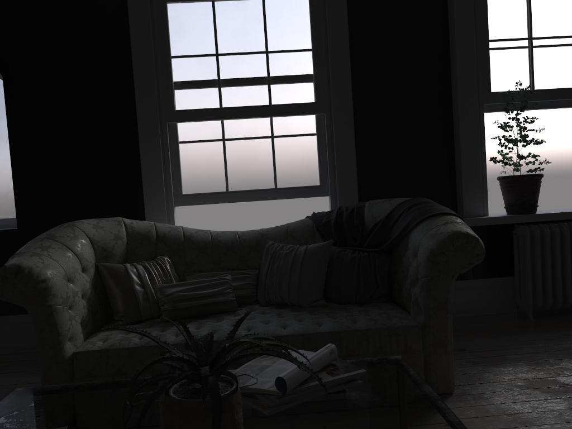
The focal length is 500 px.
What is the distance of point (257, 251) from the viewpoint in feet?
12.3

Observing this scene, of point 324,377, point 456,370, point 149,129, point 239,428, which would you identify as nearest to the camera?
point 239,428

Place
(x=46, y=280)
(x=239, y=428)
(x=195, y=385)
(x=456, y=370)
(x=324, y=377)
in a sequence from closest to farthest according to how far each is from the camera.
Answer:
(x=239, y=428)
(x=195, y=385)
(x=324, y=377)
(x=46, y=280)
(x=456, y=370)

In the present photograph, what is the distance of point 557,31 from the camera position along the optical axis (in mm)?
4400

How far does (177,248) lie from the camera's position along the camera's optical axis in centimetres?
370

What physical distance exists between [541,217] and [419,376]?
125 inches

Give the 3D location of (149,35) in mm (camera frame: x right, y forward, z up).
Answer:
(-1140, 4150, 1583)

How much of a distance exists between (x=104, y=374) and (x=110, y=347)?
0.49 feet

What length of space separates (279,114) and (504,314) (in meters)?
2.72

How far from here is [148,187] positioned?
4.21 meters

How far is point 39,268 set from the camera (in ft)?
9.11

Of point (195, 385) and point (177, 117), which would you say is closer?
point (195, 385)

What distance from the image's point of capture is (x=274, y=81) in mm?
4281

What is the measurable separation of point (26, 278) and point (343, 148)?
2.67 metres

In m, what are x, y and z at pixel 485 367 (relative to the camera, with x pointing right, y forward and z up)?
(1.31, 3.25, -0.94)

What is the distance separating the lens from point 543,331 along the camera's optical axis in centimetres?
393

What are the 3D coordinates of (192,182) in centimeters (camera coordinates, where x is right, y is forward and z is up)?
(-82, 434, 37)

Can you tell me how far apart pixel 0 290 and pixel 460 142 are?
366 centimetres

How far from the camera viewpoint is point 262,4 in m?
4.23

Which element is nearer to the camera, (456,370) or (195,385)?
(195,385)

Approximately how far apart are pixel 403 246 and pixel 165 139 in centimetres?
221

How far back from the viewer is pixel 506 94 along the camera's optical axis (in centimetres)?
423

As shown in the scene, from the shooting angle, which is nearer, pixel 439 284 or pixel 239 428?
pixel 239 428
